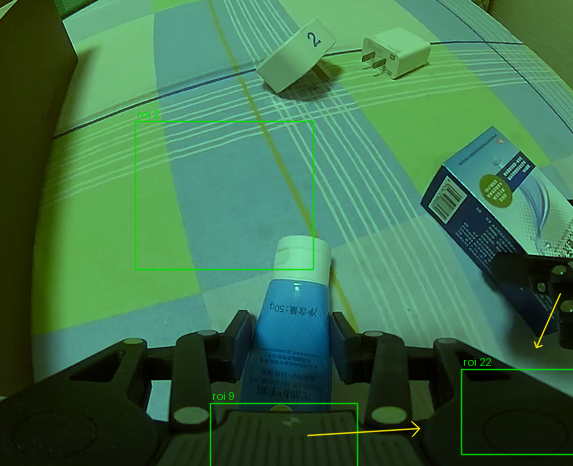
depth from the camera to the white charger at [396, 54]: 24cm
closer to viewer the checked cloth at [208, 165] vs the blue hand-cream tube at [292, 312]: the blue hand-cream tube
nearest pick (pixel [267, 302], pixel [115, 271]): pixel [267, 302]
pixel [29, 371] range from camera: 15cm
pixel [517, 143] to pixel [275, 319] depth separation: 9cm
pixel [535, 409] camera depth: 5cm
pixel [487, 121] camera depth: 24cm
